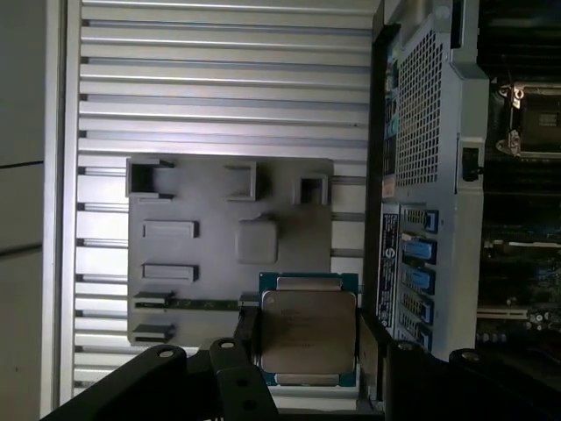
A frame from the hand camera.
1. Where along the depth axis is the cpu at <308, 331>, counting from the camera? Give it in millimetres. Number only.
156
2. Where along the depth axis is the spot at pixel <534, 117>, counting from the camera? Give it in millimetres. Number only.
349
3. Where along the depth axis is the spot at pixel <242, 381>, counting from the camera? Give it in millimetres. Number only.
91
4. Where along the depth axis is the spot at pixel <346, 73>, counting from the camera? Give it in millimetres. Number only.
369
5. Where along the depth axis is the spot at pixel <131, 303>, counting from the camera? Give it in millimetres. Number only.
375
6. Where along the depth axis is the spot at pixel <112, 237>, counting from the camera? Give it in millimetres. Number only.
380
